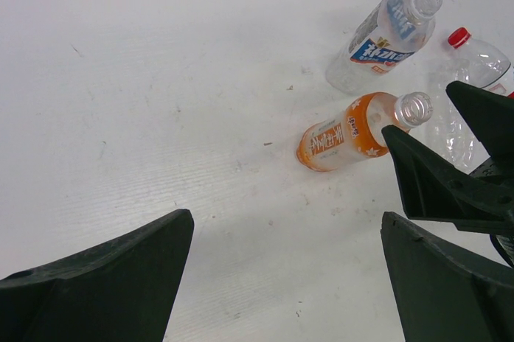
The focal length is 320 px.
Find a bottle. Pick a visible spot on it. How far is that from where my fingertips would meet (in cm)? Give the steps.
Where the fingertips would meet: pixel (285, 217), depth ≈ 14.9 cm
Bottle: pixel (343, 141), depth ≈ 33.3 cm
Forward = object depth - fingertip depth = 33.3 - 14.9 = 18.4 cm
Right of the fingertips ≈ 5.3 cm
Down from the fingertips ≈ -5.7 cm
Straight-line distance = sqrt(forward^2 + right^2 + down^2) = sqrt(18.4^2 + 5.3^2 + (-5.7)^2) = 20.0 cm
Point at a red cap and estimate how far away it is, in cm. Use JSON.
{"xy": [460, 36], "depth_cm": 54.1}
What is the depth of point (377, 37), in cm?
36.0
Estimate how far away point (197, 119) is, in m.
0.421
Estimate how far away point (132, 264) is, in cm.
9.6
